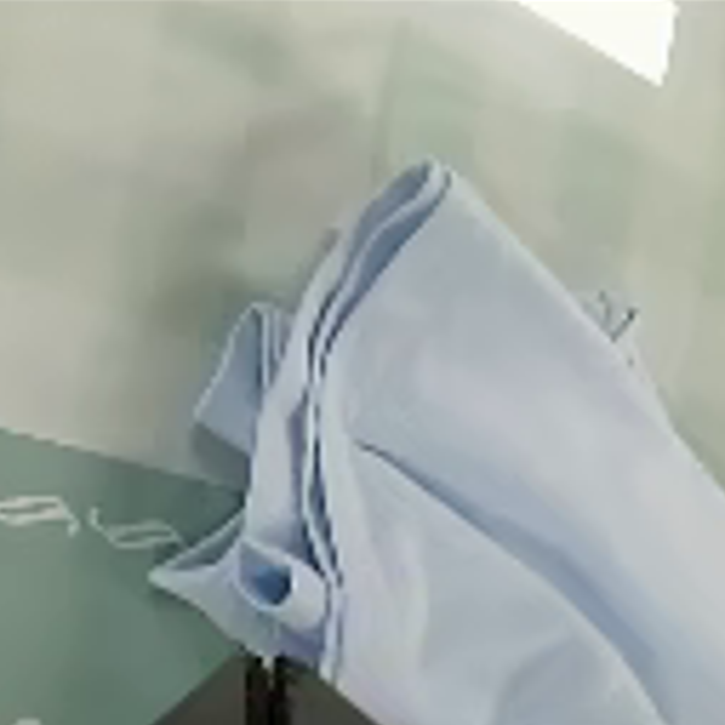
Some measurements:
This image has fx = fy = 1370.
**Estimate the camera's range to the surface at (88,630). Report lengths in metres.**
0.357

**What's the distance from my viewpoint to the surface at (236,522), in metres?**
0.387

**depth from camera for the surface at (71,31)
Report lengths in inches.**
14.7

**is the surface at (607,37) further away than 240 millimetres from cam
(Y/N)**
Y.

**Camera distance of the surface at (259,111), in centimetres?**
41.0

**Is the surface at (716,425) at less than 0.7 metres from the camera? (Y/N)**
Y.

